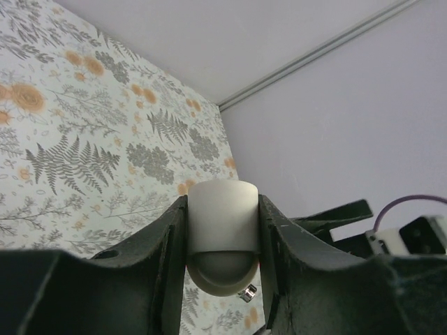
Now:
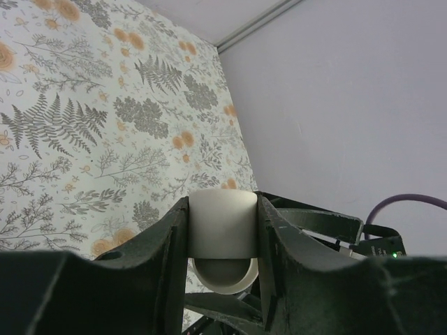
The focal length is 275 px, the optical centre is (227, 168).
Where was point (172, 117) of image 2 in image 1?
[177, 165]
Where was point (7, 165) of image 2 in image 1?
[24, 199]
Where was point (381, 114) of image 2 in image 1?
[373, 169]
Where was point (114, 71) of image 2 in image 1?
[129, 120]
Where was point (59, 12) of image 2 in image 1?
[87, 68]
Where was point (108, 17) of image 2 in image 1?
[127, 75]
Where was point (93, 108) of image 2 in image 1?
[108, 151]
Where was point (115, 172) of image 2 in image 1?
[123, 214]
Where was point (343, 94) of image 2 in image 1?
[337, 150]
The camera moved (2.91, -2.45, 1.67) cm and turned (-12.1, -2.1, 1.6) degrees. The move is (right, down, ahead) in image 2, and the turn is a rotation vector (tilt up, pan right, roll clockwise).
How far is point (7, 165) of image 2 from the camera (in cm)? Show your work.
Same point in image 1: (24, 199)
Lens distortion: small
With the camera's turn undone = (24, 199) rotated by (12.1, 2.1, -1.6) degrees = (40, 146)
Parallax in x = 40 - 7 = 33 px
Pixels from centre = 40 - 227 = -187 px
Depth = (focal length × move right - pixels from centre × move ahead) / parallax = (275 × 2.91 - (-187) × 1.67) / 33 = (800.25 - (-312.29)) / 33 = 1112.54 / 33 = 33.7 cm
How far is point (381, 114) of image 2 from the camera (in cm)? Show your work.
Same point in image 1: (373, 169)
Lens distortion: small
With the camera's turn undone = (373, 169) rotated by (12.1, 2.1, -1.6) degrees = (389, 105)
Parallax in y = 105 - 114 = -9 px, too small to triangulate
Depth ≈ 71.7 cm
